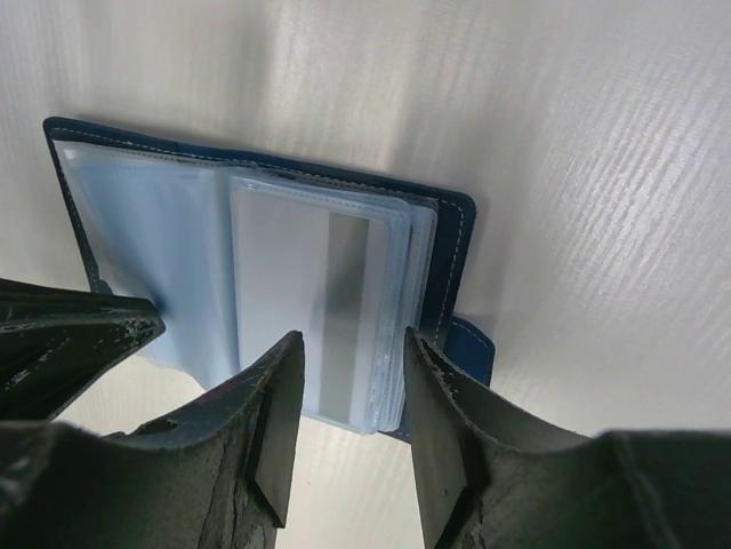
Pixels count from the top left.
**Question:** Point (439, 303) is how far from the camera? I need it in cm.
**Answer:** 15.1 cm.

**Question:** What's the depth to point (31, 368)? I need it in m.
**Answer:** 0.157 m.

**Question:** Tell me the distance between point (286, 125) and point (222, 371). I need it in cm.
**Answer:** 10.7 cm.

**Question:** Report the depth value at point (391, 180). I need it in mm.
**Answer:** 139 mm.

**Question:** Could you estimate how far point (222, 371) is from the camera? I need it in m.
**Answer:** 0.191 m.

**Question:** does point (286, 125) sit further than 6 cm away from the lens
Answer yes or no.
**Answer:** Yes.

